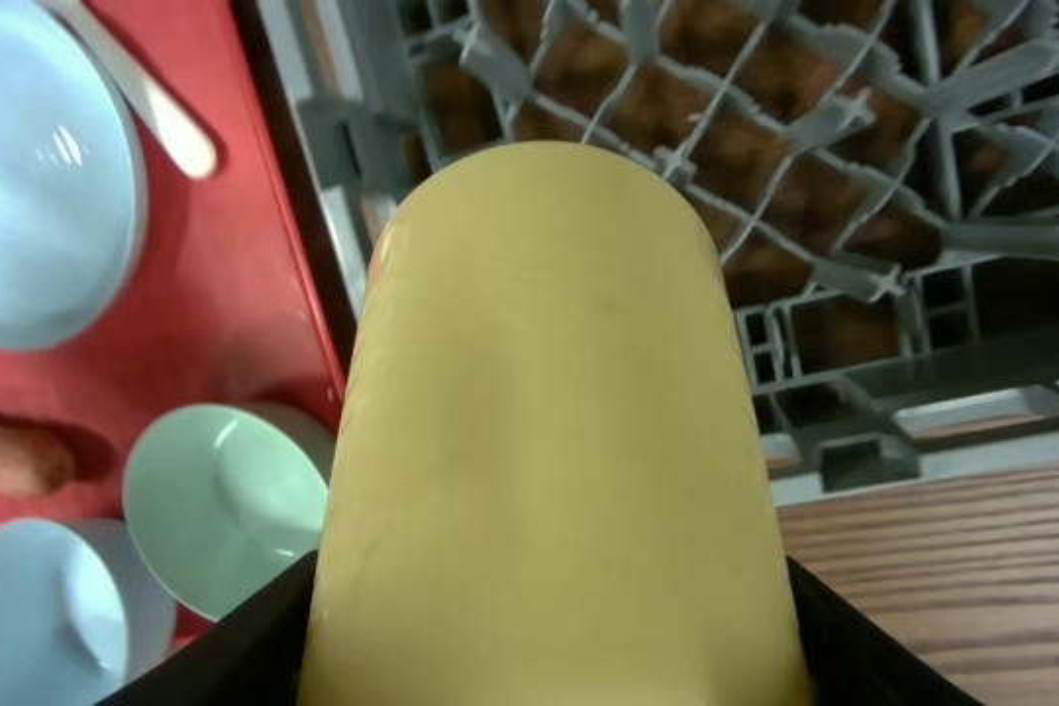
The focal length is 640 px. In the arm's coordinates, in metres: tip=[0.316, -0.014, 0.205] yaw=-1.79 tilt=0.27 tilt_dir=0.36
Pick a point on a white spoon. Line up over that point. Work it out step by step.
White spoon: pixel (185, 140)
Going straight down, the gripper lands at: (616, 337)
Error right in the image ≈ -0.214 m
Error up in the image ≈ 0.092 m
Image right, in the arm's axes = (cos(yaw), sin(yaw)) = (cos(-1.79), sin(-1.79)) = (-0.217, -0.976)
Image up, in the arm's axes = (-sin(yaw), cos(yaw)) = (0.976, -0.217)
Move = error right × image right + error up × image up = -0.214 × (-0.217, -0.976) + 0.092 × (0.976, -0.217) = (0.136, 0.189) m
Goal = tip + move = (0.316, -0.014) + (0.136, 0.189) = (0.452, 0.175) m
Distance to move = √(0.136² + 0.189²) = 0.233 m
Already lined up (within 0.02 m)? 0.233 ≥ 0.02, so no
